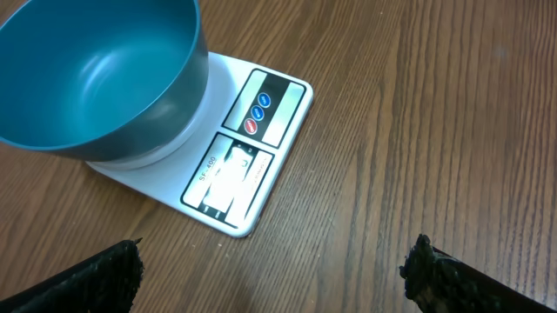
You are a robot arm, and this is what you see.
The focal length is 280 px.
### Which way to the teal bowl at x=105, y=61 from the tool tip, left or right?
left

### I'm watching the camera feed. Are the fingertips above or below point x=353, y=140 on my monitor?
Below.

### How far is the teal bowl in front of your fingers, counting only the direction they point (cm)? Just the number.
21.5

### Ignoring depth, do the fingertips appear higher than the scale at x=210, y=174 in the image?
No.

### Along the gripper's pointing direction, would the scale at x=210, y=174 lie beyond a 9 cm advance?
Yes.

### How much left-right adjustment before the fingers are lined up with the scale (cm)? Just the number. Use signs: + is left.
5.7

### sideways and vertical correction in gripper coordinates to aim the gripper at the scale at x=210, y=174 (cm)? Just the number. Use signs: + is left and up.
(5.7, -4.4)

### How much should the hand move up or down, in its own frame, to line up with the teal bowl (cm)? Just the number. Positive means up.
3.6

